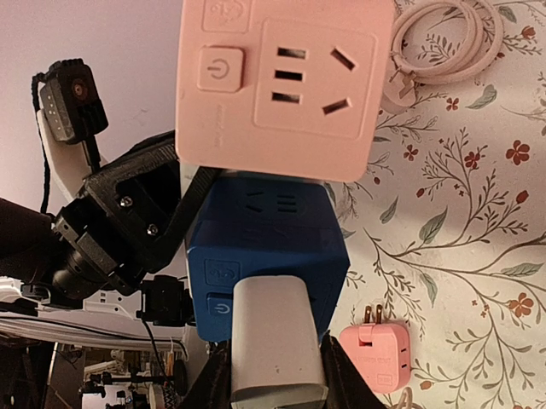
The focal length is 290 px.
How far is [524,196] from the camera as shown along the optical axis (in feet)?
0.441

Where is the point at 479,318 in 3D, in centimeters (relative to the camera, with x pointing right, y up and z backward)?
(13.4, -7.5, -14.7)

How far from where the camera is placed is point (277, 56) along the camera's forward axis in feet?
0.230

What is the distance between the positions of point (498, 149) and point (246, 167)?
175mm

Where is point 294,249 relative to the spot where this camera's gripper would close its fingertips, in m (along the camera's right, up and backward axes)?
(0.006, 0.036, -0.007)

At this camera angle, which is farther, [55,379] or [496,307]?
[55,379]

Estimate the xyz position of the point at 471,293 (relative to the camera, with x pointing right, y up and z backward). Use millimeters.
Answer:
(131, -60, -157)

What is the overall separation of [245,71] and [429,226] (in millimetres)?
184

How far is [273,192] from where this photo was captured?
0.131 meters

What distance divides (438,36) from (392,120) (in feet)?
0.303

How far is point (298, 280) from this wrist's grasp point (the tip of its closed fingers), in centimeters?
2.7

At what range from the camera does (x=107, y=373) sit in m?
0.600

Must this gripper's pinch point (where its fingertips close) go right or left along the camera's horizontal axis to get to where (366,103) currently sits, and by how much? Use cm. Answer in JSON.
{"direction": "right", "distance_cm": 2.4}

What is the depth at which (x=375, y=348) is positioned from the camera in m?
0.197

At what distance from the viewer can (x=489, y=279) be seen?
14.7 centimetres

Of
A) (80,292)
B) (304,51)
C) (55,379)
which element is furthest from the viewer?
(55,379)

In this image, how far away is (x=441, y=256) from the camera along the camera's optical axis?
18.3 cm

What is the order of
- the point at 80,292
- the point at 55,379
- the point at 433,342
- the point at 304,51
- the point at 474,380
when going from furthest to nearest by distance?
the point at 55,379 > the point at 80,292 > the point at 433,342 > the point at 474,380 > the point at 304,51

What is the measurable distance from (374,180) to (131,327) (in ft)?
2.346

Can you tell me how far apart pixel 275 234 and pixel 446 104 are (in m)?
0.185

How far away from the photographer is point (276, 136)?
3.17 inches

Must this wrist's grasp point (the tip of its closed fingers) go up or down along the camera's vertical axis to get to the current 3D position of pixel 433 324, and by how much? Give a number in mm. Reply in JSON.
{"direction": "down", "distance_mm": 35}

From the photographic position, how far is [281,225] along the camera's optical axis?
11.1cm

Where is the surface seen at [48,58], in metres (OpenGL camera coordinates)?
(-0.495, 0.317, -0.448)

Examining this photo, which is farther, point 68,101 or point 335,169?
point 68,101

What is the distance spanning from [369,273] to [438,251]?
0.070 meters

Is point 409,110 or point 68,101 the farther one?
point 409,110
